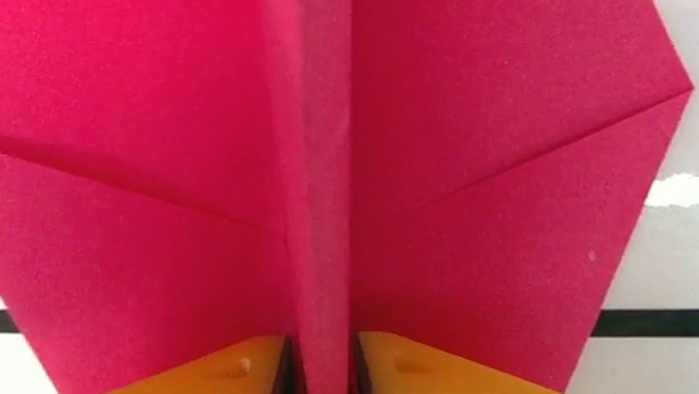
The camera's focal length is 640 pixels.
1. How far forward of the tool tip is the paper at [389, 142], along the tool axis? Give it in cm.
Approx. 1 cm.
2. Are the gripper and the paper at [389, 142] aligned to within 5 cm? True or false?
True
